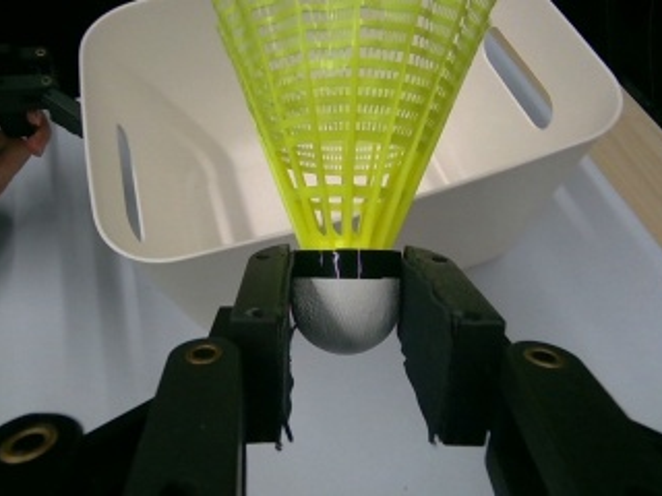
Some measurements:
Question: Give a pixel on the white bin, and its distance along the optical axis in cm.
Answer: (174, 195), 32.9 cm

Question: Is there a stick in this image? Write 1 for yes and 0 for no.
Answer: 0

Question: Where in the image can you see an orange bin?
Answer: Not in frame.

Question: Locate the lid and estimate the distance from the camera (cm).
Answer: Lid not visible.

